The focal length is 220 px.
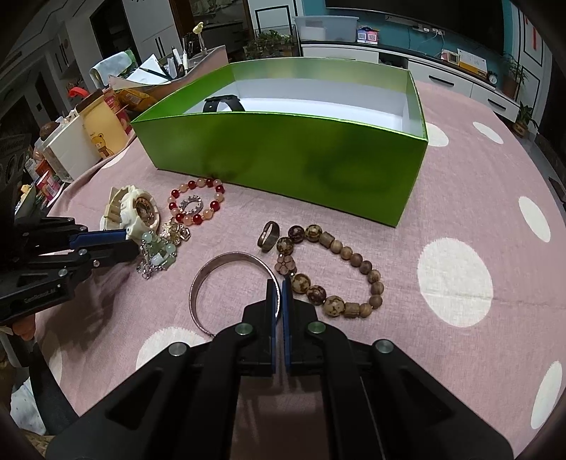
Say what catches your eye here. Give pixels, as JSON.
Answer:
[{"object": "silver bangle", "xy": [211, 266]}, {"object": "wooden bead bracelet", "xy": [340, 269]}]

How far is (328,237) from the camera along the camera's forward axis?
14.1 cm

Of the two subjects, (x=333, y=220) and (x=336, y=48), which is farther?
(x=336, y=48)

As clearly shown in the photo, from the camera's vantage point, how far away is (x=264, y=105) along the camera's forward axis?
0.295m

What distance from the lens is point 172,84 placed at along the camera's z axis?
1.123ft

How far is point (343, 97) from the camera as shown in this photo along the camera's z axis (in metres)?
0.258

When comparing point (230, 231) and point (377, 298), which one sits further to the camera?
point (230, 231)

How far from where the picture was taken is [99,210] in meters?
0.216

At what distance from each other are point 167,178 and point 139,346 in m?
0.180

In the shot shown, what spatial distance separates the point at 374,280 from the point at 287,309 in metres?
0.060

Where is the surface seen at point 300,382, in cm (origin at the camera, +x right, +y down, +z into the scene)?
(1.1, 8.2, 9.6)

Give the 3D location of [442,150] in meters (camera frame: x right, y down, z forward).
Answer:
(0.192, -0.094, 0.192)

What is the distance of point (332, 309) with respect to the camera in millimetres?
115

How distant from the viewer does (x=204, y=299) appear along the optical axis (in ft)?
0.435

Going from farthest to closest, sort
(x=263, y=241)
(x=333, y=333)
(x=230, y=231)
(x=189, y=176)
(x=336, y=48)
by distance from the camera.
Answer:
1. (x=336, y=48)
2. (x=189, y=176)
3. (x=230, y=231)
4. (x=263, y=241)
5. (x=333, y=333)

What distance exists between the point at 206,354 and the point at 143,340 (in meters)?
0.096

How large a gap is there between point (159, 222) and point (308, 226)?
136 millimetres

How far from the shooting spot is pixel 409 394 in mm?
46
